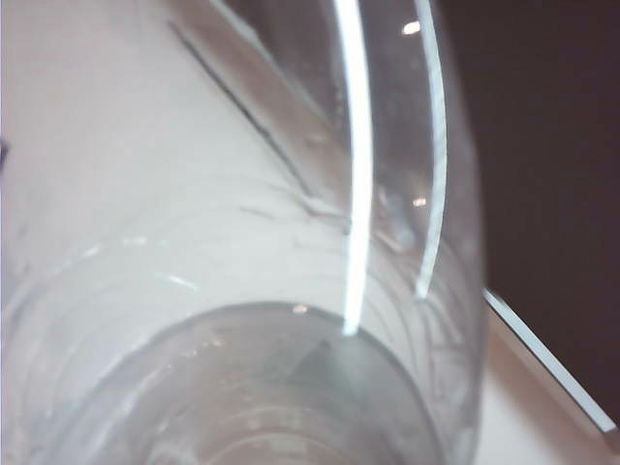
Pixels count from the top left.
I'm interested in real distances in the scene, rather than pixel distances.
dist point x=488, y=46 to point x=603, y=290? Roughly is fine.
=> Around 26 centimetres, point to point.
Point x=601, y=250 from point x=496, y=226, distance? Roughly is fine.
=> Around 10 centimetres, point to point.
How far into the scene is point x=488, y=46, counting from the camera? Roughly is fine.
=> Approximately 43 centimetres.
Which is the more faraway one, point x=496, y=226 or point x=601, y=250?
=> My answer is point x=496, y=226.
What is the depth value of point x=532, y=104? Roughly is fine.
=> 42 centimetres.
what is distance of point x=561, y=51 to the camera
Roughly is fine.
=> Approximately 39 centimetres.
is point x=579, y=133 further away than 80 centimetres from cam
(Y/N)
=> N
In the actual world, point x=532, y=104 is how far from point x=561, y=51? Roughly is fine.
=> Just about 5 centimetres.
